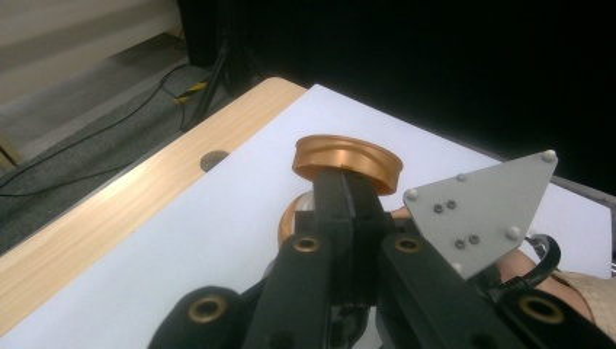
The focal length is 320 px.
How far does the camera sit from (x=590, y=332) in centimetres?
5.1

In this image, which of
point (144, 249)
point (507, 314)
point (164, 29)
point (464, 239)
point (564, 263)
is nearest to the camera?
point (507, 314)

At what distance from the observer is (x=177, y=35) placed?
6.534 feet

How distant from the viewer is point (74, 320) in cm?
30.0

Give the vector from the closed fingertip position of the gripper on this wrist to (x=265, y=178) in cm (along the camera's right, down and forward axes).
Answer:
(-7.0, -0.3, 32.9)

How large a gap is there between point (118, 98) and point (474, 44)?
5.155 ft

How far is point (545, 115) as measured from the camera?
75.4cm

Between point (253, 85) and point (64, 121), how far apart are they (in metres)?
0.870

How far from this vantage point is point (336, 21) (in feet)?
3.138

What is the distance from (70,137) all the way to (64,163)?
0.157 metres

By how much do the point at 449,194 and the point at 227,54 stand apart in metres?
1.413

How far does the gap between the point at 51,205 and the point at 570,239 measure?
58.34 inches

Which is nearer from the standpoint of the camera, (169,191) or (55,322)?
(55,322)

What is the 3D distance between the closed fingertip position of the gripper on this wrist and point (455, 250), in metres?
0.078

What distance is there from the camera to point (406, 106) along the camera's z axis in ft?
3.151

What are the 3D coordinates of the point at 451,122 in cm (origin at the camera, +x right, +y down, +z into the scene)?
(41.0, -14.9, 90.2)

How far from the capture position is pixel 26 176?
120.9 cm

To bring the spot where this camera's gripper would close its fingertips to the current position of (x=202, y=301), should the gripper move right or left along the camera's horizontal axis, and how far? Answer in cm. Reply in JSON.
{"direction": "left", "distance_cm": 2.9}

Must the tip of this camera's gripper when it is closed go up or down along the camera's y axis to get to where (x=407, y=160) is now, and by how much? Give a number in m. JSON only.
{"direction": "up", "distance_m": 0.029}

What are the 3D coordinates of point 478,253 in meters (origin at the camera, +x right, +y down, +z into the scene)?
(0.081, 0.037, 0.148)

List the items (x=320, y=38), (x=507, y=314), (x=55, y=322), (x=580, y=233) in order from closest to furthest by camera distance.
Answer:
(x=507, y=314) → (x=55, y=322) → (x=580, y=233) → (x=320, y=38)

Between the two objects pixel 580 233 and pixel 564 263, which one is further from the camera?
pixel 580 233

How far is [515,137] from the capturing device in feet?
2.694

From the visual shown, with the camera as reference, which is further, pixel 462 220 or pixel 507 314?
pixel 462 220

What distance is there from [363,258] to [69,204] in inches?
55.41

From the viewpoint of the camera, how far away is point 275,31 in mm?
1156

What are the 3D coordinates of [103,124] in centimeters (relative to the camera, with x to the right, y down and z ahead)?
(-93.8, -23.2, 143.7)
